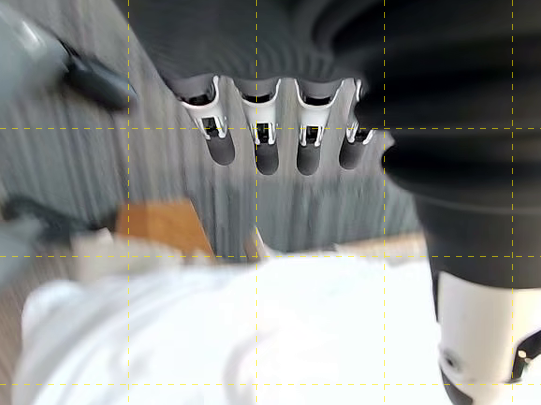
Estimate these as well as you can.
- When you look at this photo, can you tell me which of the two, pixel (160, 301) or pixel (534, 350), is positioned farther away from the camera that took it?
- pixel (160, 301)
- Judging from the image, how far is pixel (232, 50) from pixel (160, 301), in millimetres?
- 234 mm
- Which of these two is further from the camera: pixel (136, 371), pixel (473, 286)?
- pixel (136, 371)
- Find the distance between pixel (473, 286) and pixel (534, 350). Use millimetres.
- 20 mm
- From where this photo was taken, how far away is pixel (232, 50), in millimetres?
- 73 mm
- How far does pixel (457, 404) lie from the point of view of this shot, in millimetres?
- 76 mm
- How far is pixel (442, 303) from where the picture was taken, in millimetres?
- 70 mm
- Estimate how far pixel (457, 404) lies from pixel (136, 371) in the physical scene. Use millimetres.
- 205 mm
